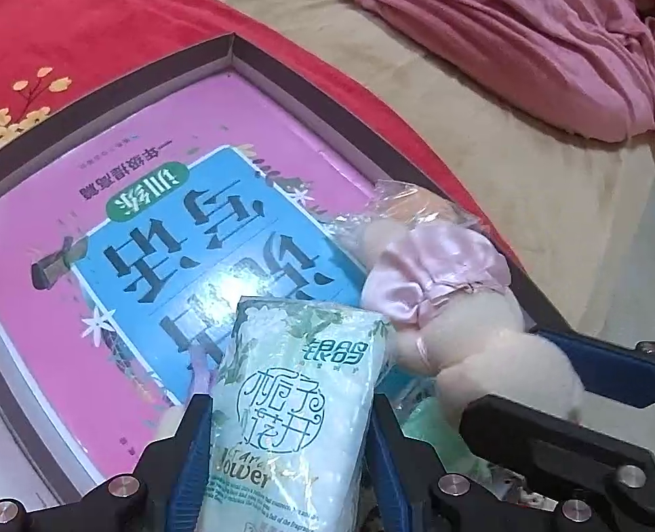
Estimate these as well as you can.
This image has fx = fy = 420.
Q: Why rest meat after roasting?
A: Resting lets the juices settle so that less runs out when it is cut.
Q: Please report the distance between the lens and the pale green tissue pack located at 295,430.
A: Approx. 3.9 inches.
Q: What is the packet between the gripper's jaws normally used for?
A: It looks like a pack of tissues, used for wiping hands or faces.
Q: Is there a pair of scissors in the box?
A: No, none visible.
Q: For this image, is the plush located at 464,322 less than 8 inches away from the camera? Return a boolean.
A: True
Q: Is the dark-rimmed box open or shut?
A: It is open at the top.
